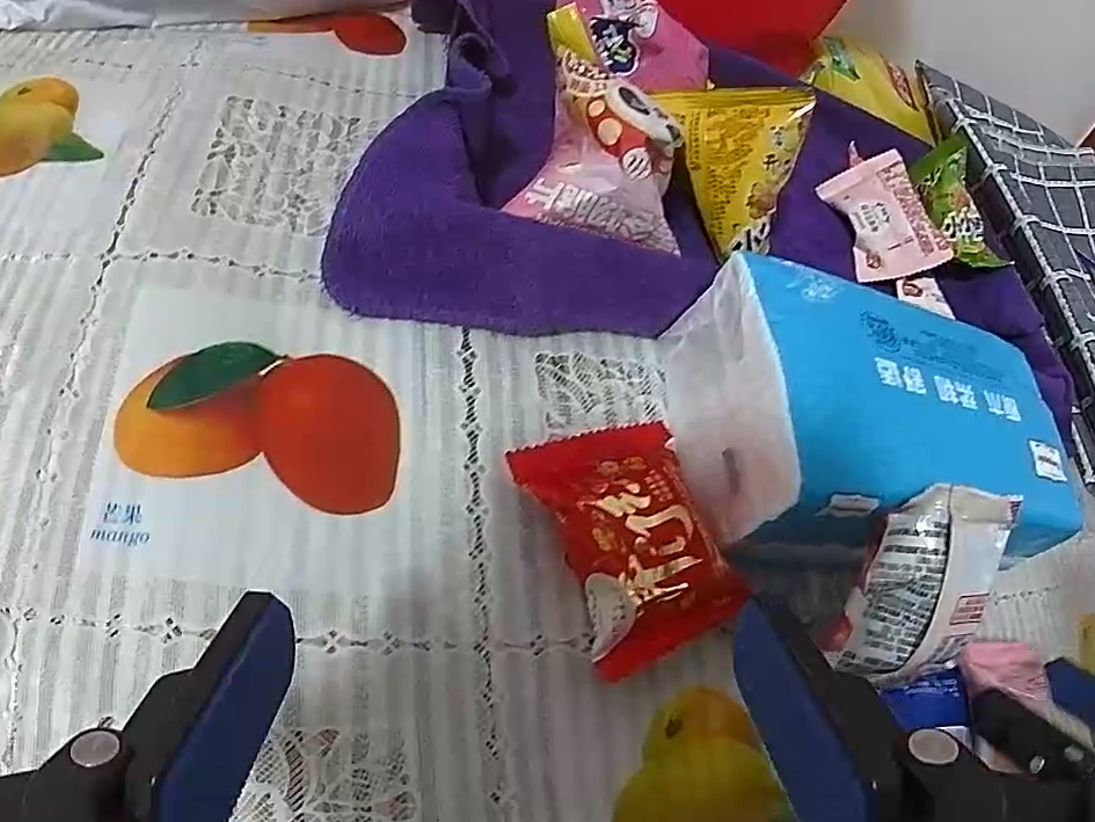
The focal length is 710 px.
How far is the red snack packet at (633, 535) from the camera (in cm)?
19.4
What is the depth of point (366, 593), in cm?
17.6
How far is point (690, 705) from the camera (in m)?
0.185
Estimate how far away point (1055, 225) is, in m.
0.434
